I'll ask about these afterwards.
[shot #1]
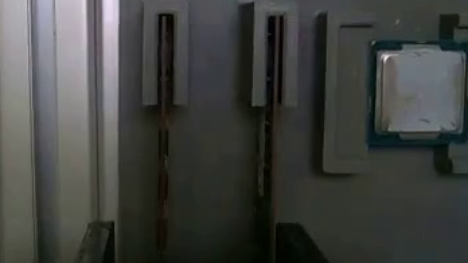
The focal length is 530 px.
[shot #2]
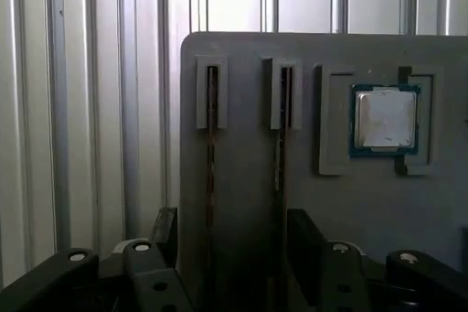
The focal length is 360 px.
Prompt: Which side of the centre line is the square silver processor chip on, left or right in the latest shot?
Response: right

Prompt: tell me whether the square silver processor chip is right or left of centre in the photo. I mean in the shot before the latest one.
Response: right

